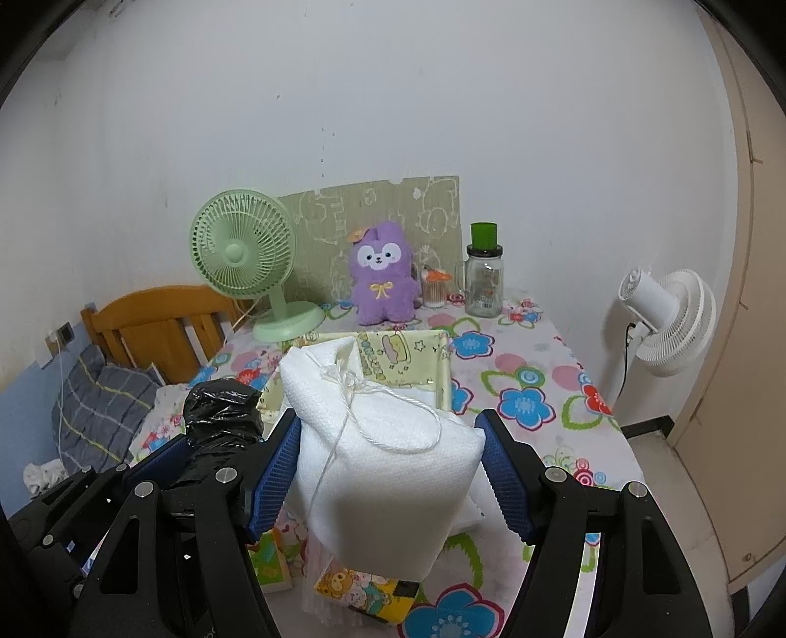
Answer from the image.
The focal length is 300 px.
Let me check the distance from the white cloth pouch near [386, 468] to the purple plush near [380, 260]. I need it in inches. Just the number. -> 21.5
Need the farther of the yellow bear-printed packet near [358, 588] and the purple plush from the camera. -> purple plush
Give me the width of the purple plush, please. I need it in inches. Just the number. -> 4.9
